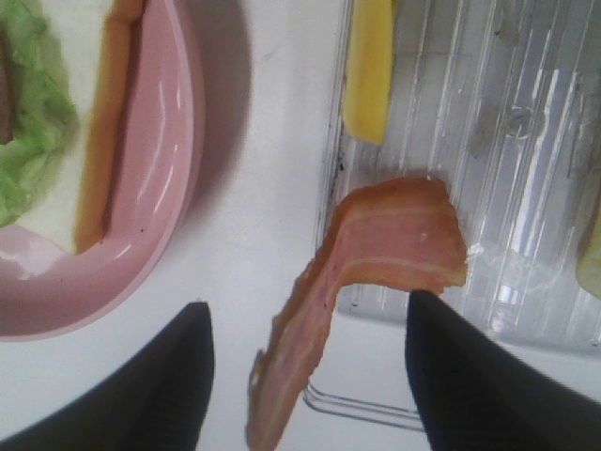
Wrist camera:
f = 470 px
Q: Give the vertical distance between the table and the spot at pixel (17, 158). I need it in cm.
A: 3 cm
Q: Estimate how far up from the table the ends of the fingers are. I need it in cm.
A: 8 cm
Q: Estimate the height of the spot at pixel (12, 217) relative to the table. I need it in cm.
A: 3 cm
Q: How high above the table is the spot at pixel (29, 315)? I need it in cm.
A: 2 cm
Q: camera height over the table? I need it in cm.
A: 18 cm
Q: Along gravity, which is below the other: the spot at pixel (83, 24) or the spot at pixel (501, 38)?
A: the spot at pixel (501, 38)
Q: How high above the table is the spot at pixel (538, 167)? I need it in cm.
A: 0 cm
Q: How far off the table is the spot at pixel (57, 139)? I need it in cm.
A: 3 cm
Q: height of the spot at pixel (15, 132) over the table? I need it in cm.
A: 3 cm
